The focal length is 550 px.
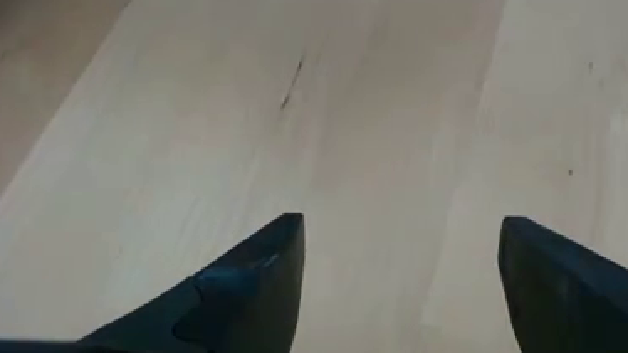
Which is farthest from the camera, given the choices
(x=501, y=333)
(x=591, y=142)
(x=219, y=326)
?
(x=591, y=142)

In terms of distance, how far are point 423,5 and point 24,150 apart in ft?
0.50

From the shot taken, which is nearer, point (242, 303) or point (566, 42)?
point (242, 303)

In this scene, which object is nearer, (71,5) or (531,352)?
(531,352)

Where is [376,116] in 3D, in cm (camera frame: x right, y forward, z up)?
(2.2, 18.8, 2.1)

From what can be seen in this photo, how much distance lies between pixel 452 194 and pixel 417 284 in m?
0.03

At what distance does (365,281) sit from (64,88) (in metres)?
0.12

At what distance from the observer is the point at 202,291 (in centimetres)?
7.3

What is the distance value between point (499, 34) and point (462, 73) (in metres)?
0.02

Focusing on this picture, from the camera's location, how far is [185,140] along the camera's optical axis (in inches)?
7.29

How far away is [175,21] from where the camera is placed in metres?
0.20

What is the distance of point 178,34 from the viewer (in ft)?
0.66

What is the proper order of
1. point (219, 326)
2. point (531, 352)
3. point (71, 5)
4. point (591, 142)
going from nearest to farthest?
point (219, 326) < point (531, 352) < point (591, 142) < point (71, 5)

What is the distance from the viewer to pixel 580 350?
0.07m

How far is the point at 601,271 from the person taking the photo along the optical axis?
0.08m

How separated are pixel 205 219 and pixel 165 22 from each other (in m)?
0.08

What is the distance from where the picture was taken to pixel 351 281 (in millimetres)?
166

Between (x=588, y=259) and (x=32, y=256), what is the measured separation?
15.5 centimetres

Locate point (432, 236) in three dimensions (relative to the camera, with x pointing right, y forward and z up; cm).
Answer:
(3.7, 17.1, -1.9)

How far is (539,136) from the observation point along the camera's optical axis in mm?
184

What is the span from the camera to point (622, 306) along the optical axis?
6.7cm

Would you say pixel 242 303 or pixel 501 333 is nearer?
pixel 242 303

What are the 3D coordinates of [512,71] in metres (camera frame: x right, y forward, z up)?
(0.073, 0.195, 0.039)
